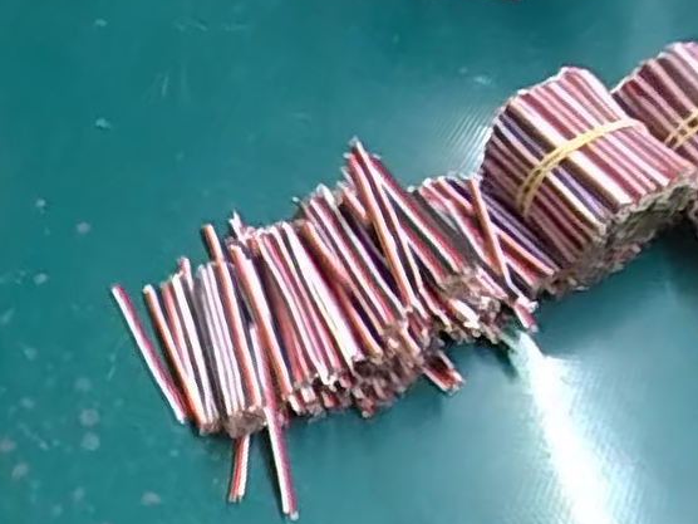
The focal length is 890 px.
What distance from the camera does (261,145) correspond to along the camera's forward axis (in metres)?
0.288

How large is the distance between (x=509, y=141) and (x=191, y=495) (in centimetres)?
13.0

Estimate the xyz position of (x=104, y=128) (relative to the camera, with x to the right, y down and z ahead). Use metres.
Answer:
(-0.081, -0.044, 0.296)

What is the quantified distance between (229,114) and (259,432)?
127 millimetres

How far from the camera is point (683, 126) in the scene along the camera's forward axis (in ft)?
0.829

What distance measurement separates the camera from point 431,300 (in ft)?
0.706

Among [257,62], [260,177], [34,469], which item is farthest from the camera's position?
[257,62]

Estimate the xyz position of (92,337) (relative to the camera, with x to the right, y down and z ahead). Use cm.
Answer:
(-6.8, 2.0, 23.6)

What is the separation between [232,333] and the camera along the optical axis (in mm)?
228

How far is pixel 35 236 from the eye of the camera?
0.261m

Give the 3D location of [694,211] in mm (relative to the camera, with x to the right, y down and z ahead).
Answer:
(98, -14, 251)

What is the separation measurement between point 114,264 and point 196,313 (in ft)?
0.108

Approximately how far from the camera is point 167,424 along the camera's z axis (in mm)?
220

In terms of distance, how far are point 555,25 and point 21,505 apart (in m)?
0.264

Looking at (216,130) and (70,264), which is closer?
(70,264)

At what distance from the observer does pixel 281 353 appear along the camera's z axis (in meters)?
0.222

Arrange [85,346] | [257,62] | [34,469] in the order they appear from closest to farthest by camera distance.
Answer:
[34,469] → [85,346] → [257,62]

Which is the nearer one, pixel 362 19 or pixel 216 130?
pixel 216 130

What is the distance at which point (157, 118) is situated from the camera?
1.005ft

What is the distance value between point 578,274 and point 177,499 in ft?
0.395

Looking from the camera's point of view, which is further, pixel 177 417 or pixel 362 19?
pixel 362 19

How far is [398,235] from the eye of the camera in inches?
8.85
